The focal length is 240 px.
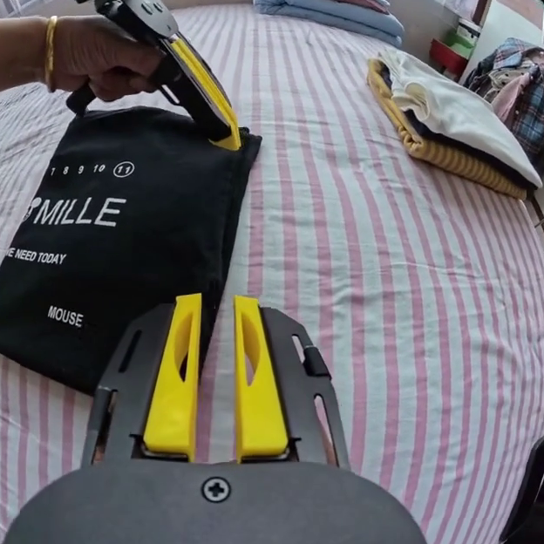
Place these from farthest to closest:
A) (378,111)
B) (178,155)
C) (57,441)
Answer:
(378,111), (178,155), (57,441)

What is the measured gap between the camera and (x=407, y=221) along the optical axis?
13.66 inches

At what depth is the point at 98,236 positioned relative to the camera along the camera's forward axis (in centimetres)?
25.5

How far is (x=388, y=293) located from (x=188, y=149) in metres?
0.34

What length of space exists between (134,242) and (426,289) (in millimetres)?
380

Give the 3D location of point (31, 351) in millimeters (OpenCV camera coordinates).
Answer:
(-282, 89, 184)

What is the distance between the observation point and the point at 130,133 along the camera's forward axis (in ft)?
1.08

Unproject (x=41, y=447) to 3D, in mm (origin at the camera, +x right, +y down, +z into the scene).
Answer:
(-276, 216, 155)

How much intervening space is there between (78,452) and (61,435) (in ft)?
0.10

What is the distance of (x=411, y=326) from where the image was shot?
28.1cm

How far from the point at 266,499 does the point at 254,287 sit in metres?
0.24

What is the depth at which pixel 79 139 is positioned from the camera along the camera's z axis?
0.31 m

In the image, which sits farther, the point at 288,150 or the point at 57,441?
the point at 288,150

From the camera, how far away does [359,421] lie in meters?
0.23

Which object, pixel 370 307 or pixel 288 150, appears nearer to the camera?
pixel 370 307

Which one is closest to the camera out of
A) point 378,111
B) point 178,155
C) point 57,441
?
point 57,441

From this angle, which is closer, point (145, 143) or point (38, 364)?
point (38, 364)

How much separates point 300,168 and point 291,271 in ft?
0.57

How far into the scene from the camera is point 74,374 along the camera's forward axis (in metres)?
0.19

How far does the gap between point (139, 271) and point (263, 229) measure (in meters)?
0.16

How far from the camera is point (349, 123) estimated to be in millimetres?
436

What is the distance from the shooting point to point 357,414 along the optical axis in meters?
0.23

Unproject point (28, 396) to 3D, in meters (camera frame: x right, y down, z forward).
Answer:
(-0.303, 0.154, 0.176)
